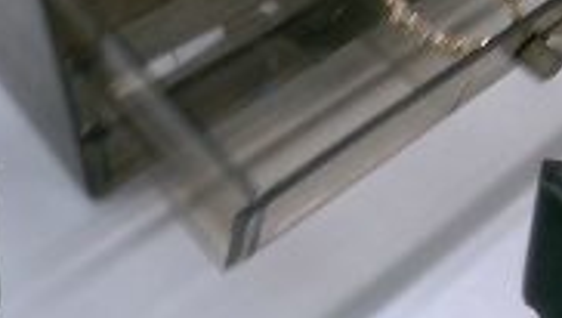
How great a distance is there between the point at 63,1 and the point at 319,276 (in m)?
0.13

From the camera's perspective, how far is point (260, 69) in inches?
10.39

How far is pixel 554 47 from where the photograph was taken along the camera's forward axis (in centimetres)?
19.3

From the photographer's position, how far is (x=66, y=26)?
0.17 m

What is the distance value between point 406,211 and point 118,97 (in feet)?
0.41

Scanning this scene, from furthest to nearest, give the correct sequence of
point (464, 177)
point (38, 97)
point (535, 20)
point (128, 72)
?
point (464, 177)
point (38, 97)
point (535, 20)
point (128, 72)

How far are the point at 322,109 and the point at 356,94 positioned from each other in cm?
1.7

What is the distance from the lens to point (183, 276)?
231 mm

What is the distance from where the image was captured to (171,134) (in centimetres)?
15.6

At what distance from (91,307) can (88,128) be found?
2.42 inches

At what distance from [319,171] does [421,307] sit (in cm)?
10.6

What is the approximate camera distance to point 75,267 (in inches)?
8.98

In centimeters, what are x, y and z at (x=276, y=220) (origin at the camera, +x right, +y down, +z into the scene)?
(-0.2, 1.4, 15.4)

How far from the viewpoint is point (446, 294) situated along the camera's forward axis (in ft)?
0.79

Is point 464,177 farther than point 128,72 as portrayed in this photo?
Yes

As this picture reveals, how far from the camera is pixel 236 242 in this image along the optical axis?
14.9cm

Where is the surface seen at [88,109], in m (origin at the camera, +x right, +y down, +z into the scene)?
(-0.060, -0.015, 0.202)

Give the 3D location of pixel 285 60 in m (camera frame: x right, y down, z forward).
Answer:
(0.001, -0.040, 0.272)

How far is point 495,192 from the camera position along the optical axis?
26.6cm

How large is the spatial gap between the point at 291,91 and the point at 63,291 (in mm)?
124

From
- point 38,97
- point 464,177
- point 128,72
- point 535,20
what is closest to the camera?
point 128,72

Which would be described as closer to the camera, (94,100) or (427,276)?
(94,100)
